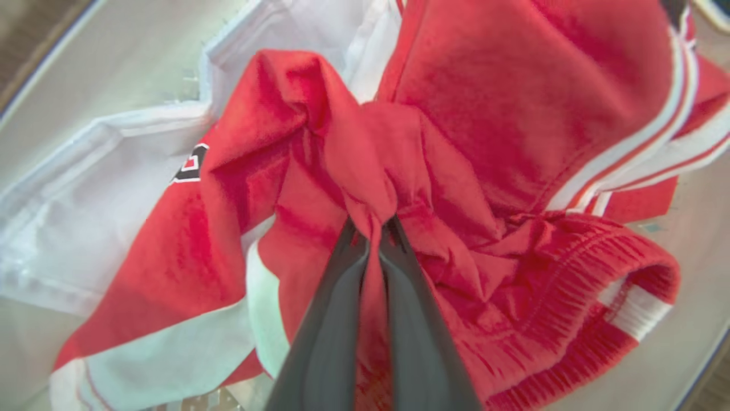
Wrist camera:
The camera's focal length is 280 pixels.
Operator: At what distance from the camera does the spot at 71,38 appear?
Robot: about 0.189 m
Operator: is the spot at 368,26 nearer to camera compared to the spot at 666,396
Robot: nope
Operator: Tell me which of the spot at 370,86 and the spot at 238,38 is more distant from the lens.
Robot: the spot at 370,86
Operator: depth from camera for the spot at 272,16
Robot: about 0.117 m
